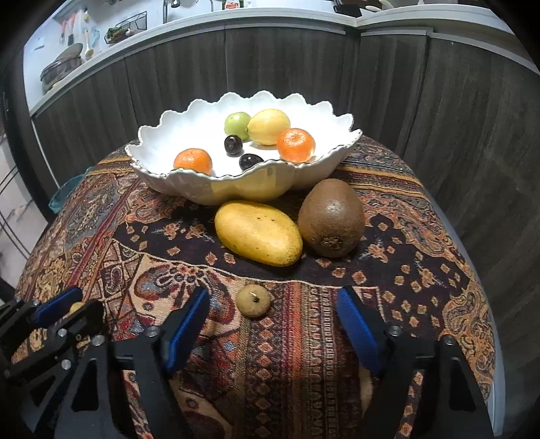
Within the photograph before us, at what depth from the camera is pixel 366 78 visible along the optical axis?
1.536 feet

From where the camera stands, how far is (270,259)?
0.14 metres

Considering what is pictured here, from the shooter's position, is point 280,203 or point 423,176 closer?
point 280,203

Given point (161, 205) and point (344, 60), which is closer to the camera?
point (161, 205)

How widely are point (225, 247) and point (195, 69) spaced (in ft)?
2.33

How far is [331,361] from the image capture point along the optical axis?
111 millimetres

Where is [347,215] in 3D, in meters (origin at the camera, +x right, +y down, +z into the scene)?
(0.051, -0.011, 0.137)

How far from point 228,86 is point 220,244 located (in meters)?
0.67

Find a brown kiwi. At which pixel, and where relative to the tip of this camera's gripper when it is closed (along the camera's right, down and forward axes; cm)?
(332,220), offset (3.9, -4.4, 0.8)

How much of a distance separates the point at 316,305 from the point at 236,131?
0.852ft

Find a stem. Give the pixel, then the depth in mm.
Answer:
[254,299], 124 mm

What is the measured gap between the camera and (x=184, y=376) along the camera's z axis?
10.2 cm

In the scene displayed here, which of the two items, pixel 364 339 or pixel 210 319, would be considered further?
pixel 210 319

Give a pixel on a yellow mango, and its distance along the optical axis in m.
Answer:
(259, 233), 0.147 m

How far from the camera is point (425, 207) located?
0.21 m

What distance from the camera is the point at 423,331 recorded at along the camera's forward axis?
4.59 inches

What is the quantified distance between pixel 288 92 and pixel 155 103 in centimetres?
50.6

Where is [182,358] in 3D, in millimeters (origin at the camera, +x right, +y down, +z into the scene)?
(-37, 51, 67)

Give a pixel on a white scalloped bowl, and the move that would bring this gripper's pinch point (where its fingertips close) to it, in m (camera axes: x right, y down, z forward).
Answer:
(208, 188), offset (-0.050, -0.070, 0.022)

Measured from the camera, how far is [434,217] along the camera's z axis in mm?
202

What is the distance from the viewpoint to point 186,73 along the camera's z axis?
0.53 meters
